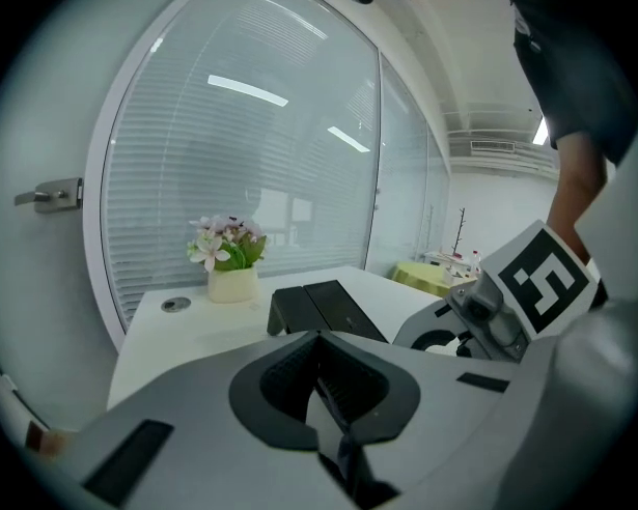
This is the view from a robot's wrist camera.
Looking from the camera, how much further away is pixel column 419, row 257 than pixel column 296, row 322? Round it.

1.46 metres

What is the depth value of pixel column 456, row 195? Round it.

2.36 metres

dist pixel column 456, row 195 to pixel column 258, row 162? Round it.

3.56 metres

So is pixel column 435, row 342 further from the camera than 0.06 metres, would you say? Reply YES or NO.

YES

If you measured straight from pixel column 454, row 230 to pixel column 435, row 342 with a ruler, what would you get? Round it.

3.44 metres

